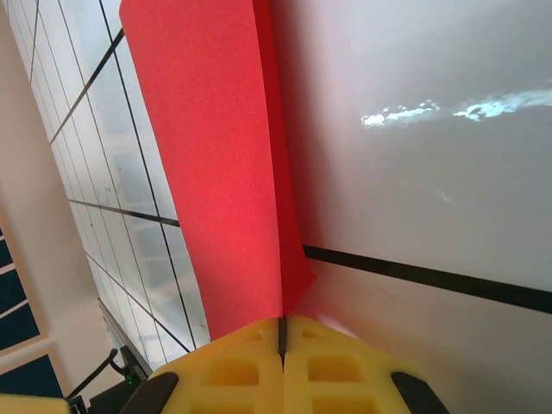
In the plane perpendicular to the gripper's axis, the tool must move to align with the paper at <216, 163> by 2 centimeters to the left and 3 centimeters up.
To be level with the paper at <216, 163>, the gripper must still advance 5 centimeters.
